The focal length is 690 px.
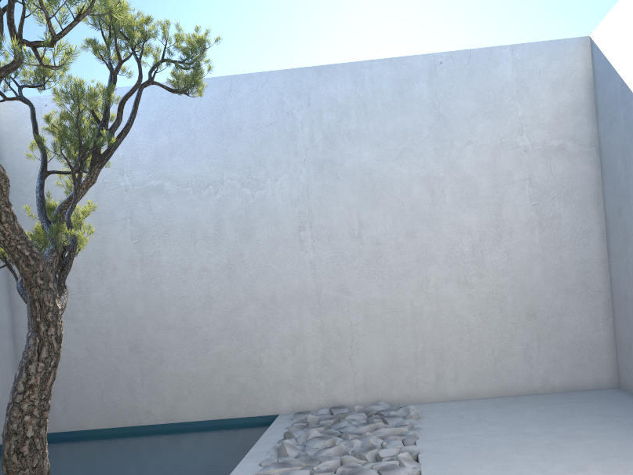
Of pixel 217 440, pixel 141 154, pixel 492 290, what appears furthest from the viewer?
pixel 141 154

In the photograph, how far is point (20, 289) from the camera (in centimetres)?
326

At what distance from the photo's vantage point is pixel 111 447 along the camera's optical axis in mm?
5118

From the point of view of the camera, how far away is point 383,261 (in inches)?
218

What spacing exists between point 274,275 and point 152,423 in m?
1.57

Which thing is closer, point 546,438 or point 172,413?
point 546,438

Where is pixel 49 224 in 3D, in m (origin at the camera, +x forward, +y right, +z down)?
(3.08, -1.15, -0.05)

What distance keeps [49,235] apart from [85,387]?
3.06 m

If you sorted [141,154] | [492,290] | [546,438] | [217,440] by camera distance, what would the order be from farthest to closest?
1. [141,154]
2. [492,290]
3. [217,440]
4. [546,438]

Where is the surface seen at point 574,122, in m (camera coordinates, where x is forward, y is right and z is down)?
(5.44, 2.02, -0.90)

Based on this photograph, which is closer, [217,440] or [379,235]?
[217,440]

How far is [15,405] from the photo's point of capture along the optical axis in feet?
8.64

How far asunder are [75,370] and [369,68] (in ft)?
11.2

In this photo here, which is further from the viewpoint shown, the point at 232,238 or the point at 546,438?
the point at 232,238

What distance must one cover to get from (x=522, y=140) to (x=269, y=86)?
2.06 metres

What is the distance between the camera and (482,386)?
5377 mm

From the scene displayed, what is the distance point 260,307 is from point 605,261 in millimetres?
2757

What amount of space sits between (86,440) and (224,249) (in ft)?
6.15

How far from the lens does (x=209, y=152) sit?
5.73m

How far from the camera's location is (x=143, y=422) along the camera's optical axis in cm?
564

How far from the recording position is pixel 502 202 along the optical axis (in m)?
5.46

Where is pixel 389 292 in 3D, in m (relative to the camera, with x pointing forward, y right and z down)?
(5.50, 0.58, 0.44)

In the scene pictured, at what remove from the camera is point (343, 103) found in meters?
5.64
